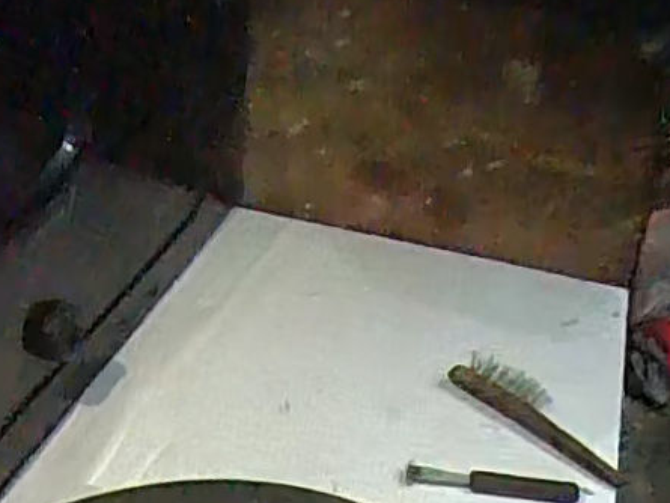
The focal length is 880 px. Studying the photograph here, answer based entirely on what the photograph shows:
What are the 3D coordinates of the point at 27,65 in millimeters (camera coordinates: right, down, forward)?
(-271, -164, 770)

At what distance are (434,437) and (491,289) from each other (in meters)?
0.244

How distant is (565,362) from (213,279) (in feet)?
1.430

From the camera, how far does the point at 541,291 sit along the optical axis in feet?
3.491

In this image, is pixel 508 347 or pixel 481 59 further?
pixel 508 347

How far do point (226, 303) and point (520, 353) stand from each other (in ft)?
1.190

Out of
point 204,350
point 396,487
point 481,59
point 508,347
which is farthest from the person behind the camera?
point 508,347

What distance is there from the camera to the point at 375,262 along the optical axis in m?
1.069

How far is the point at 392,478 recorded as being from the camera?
2.765 ft

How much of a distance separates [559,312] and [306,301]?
304 mm

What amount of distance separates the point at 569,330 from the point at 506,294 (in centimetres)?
8.8

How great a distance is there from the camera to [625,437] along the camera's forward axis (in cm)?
90.5

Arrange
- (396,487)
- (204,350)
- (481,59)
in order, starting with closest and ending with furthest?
(481,59) < (396,487) < (204,350)

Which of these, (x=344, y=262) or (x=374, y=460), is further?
(x=344, y=262)

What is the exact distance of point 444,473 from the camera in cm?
84.6

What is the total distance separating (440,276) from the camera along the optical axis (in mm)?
1075

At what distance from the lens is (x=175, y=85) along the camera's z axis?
0.816 metres

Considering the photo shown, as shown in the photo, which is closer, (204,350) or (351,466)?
(351,466)

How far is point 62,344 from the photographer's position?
0.886m

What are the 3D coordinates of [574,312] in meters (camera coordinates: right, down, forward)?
(0.286, 0.073, 1.058)

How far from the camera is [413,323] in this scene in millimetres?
1040

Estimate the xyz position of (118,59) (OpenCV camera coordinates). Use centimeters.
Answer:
(-19.3, -17.0, 77.8)

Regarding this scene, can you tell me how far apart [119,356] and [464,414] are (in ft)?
1.202
